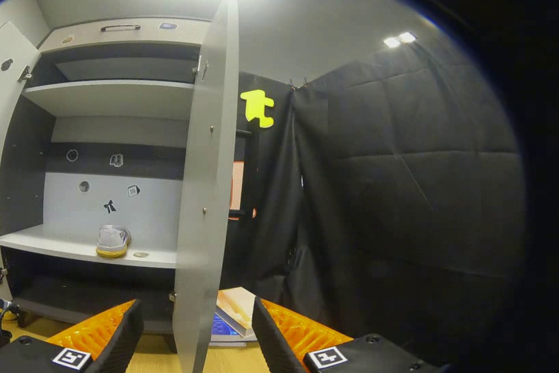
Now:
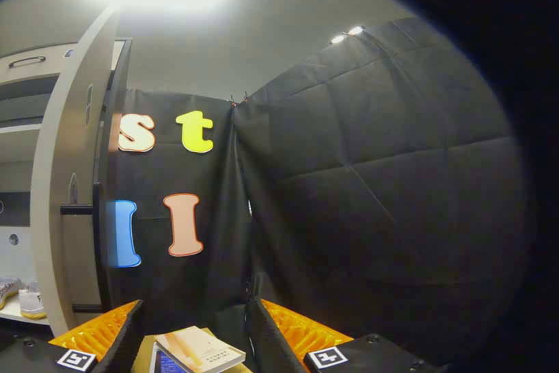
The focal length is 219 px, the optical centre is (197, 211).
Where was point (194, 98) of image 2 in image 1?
[257, 78]
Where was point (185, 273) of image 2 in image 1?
[237, 235]
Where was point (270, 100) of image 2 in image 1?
[329, 88]
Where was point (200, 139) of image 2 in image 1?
[262, 116]
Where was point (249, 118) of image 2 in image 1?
[308, 102]
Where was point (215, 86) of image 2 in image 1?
[277, 69]
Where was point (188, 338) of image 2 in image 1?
[237, 297]
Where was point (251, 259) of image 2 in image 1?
[296, 231]
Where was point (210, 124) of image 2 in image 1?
[272, 103]
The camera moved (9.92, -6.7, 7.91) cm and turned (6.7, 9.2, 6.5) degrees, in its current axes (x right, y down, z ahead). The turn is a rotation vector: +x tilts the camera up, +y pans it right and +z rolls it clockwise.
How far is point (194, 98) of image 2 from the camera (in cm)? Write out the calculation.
Match in image 1: (257, 78)
Lens distortion: too large to triangulate
Estimated depth ≈ 105.0 cm
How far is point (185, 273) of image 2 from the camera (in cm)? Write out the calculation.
Match in image 1: (237, 235)
Lens distortion: too large to triangulate
Estimated depth ≈ 96.2 cm
